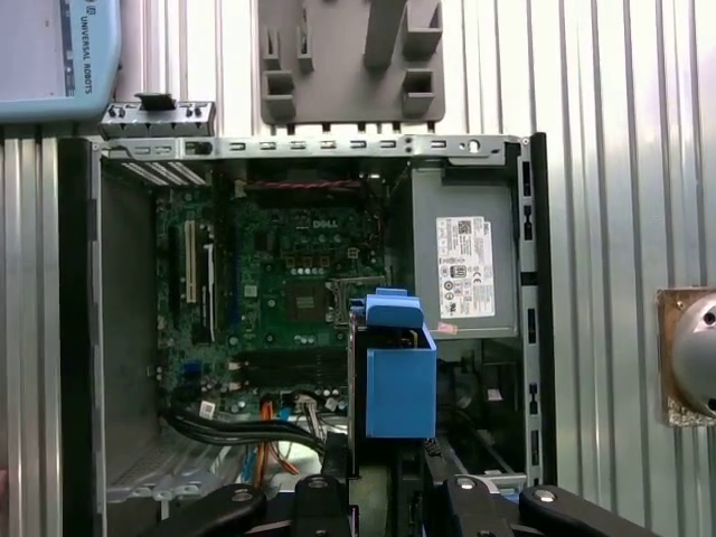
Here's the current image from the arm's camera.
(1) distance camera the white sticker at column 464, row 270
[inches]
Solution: 13.4 in
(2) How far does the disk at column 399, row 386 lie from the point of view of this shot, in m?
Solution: 0.125 m
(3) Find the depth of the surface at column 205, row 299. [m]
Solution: 0.400 m
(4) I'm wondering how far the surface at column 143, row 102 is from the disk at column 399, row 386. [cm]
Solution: 34.5 cm
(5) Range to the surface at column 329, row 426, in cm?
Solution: 46.1 cm
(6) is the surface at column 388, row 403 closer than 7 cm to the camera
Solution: no
